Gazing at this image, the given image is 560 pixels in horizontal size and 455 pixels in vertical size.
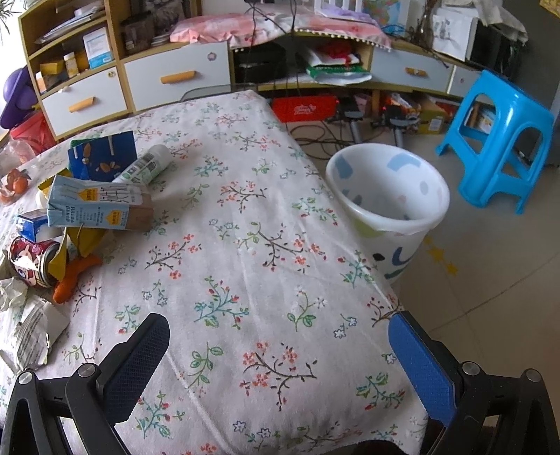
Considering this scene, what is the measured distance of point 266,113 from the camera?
15.61 inches

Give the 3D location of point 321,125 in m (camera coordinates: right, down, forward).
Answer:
(0.176, -0.456, 0.930)

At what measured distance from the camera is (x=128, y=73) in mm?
572

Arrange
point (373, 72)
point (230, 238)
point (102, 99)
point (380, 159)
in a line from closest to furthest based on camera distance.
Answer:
point (230, 238) → point (380, 159) → point (102, 99) → point (373, 72)

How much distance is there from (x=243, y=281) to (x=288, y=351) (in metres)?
0.07

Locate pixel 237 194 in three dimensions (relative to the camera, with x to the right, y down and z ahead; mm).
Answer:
(-48, -45, 271)

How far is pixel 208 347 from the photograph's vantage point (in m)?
0.17

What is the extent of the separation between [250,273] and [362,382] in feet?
0.44

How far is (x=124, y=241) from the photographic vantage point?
228mm

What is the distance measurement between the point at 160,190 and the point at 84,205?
4.26 inches

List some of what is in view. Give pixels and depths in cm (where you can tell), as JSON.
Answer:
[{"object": "can", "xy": [30, 263]}, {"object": "carton", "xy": [98, 207], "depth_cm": 19.1}, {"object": "white bin", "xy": [389, 207], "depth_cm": 41.7}, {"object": "blue stool", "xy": [497, 140]}]

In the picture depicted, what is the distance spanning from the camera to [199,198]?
0.27 m

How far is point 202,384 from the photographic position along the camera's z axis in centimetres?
15.2

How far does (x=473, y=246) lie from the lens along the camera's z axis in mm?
566

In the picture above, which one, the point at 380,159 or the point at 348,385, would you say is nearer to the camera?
the point at 348,385

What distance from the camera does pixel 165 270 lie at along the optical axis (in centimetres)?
20.9

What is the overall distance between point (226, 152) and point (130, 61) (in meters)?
0.67

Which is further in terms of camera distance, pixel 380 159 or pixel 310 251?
pixel 380 159
